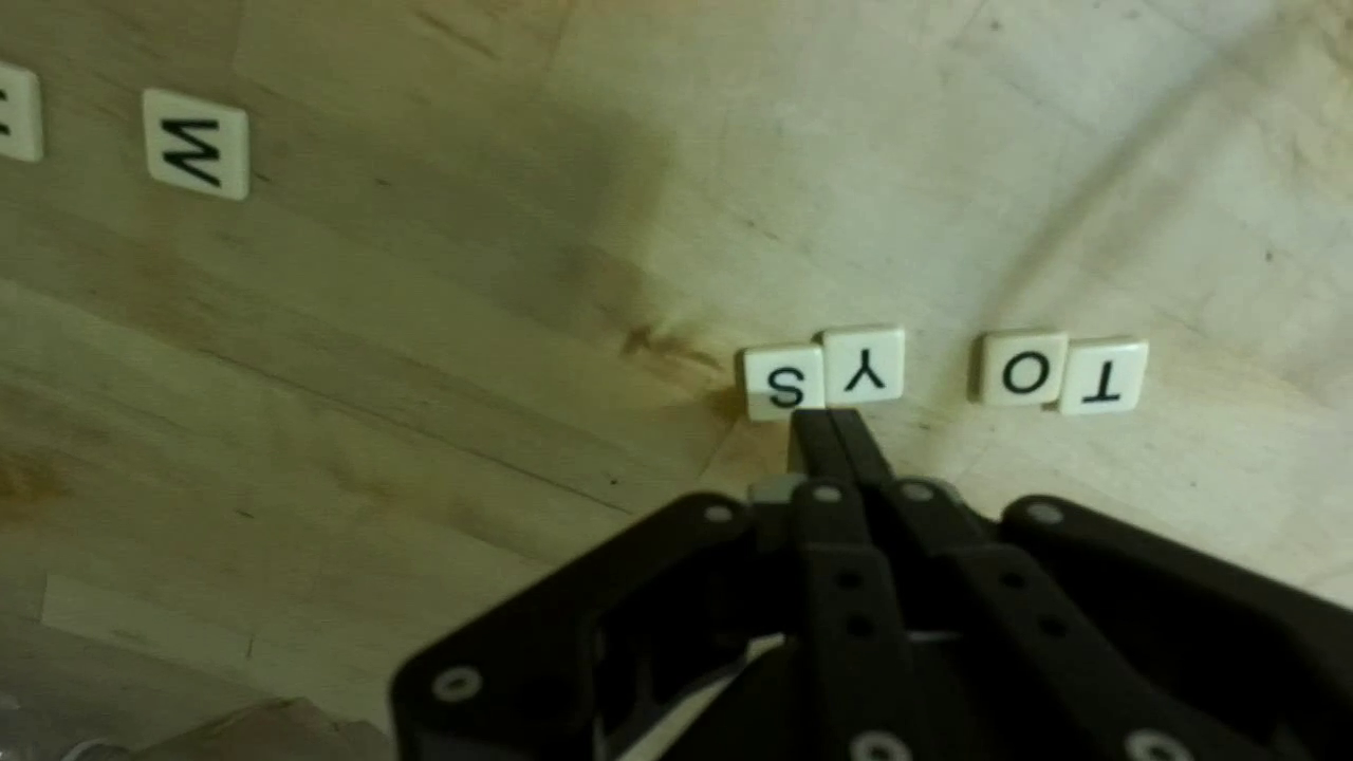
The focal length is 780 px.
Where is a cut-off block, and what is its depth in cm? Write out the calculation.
Position in the image: (18, 113)
Opposite edges: (21, 67), (21, 160)
Size in pixels = 160 - 67 = 93 px
Actual size: about 1.9 cm
Distance = focal length * actual size / size in pixels = 780 * 1.9 / 93 = 15.9 cm
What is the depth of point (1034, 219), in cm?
16.9
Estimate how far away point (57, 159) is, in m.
0.164
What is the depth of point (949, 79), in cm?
15.4
